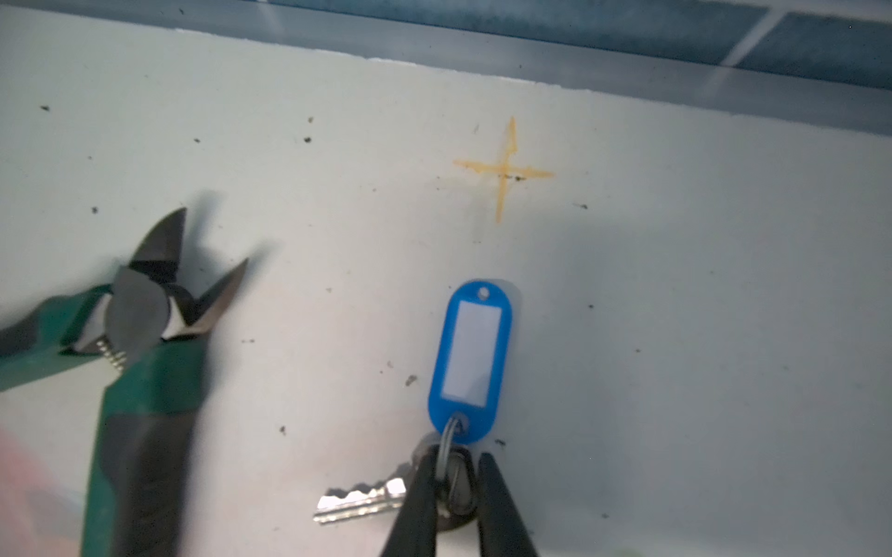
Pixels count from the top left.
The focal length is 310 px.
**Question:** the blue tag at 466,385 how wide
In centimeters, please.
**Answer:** 2.2

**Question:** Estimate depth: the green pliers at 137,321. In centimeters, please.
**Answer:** 9.9

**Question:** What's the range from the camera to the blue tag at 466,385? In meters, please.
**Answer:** 0.104

